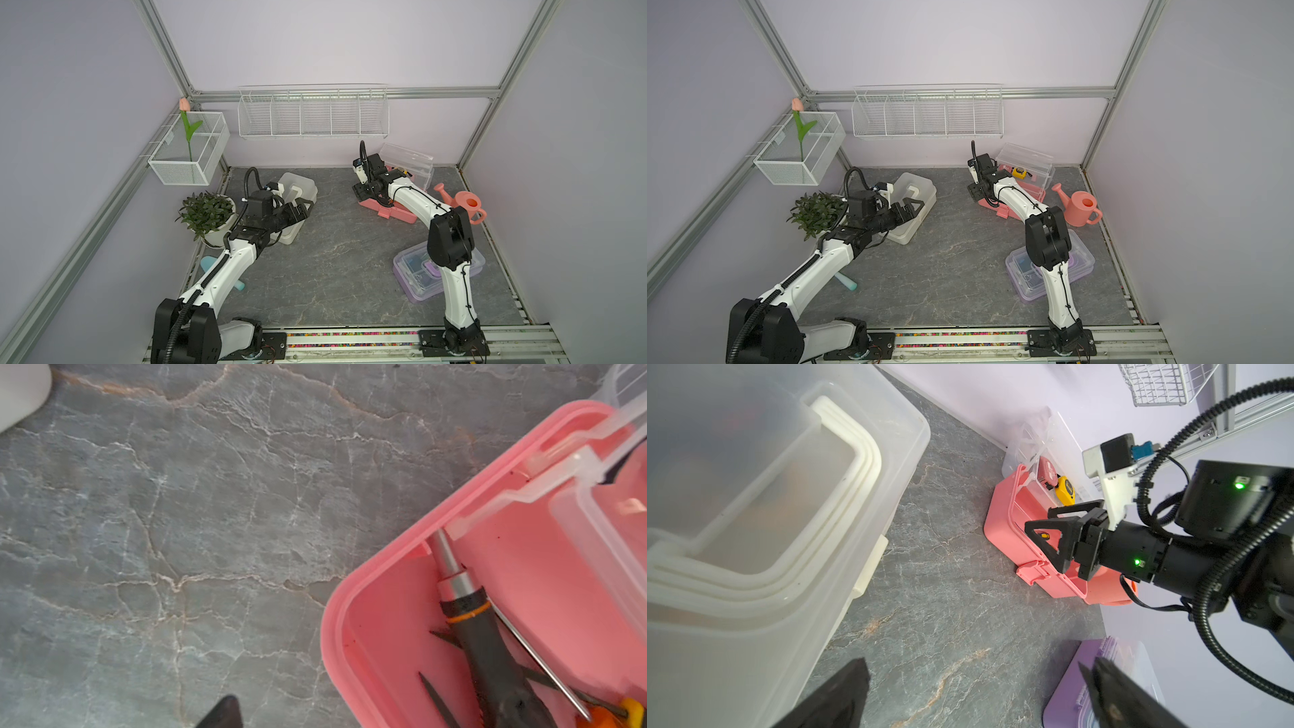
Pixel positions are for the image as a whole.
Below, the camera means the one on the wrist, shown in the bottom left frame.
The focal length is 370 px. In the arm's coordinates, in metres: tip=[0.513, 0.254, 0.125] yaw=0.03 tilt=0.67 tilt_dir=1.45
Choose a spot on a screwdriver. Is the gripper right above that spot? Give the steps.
Screwdriver: pixel (482, 641)
Spot straight below the gripper: (352, 686)
Offset right in the picture ≈ 0.068 m
Offset up in the picture ≈ 0.010 m
Picture right, in the arm's axes = (cos(yaw), sin(yaw)) = (cos(0.03), sin(0.03)) = (1.000, 0.030)
Picture up, in the arm's axes = (-sin(yaw), cos(yaw)) = (-0.030, 1.000)
Move = offset right × picture right + offset up × picture up = 0.068 × (1.000, 0.030) + 0.010 × (-0.030, 1.000) = (0.068, 0.012) m
Goal = tip + move = (0.513, 0.254) + (0.068, 0.012) = (0.581, 0.266) m
Distance to move = √(0.068² + 0.012²) = 0.069 m
Lined up (within 0.02 m)? 0.069 ≥ 0.02, so no
